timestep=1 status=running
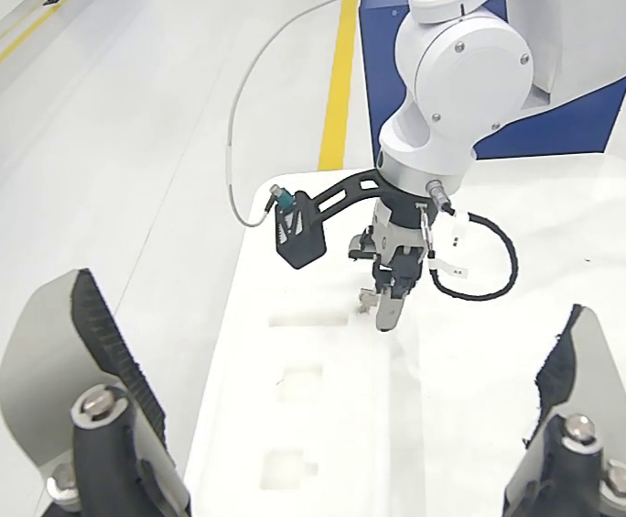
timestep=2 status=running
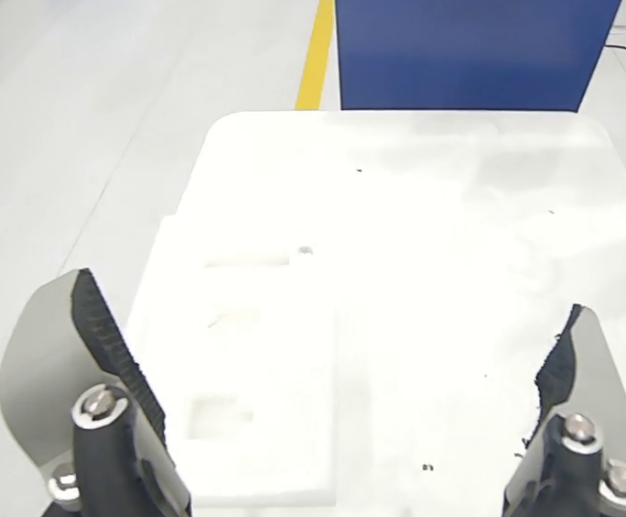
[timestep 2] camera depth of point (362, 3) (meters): 0.66
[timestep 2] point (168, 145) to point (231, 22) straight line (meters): 1.01
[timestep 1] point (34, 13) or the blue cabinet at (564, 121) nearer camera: blue cabinet at (564, 121)
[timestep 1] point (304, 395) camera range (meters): 0.46
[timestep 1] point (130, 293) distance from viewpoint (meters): 1.47
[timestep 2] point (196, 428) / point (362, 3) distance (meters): 0.62
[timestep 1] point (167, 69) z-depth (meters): 2.53
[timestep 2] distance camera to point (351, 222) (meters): 0.55
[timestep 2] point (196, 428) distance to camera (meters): 0.37
